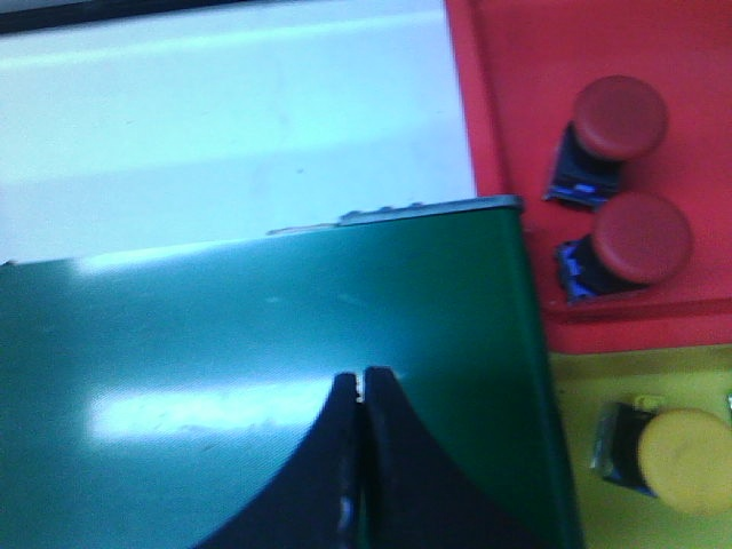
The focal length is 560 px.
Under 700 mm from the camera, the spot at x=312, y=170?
Yes.
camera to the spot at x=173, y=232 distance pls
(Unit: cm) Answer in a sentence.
The spot at x=173, y=232 appears at a camera distance of 32.8 cm.
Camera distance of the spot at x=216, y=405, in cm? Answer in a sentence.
The spot at x=216, y=405 sits 23.2 cm from the camera.
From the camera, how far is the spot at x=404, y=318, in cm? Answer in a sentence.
The distance from the camera to the spot at x=404, y=318 is 23.3 cm.
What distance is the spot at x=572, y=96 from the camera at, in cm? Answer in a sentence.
From the lens, the spot at x=572, y=96 is about 32.5 cm away.
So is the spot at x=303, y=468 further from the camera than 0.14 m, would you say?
No.
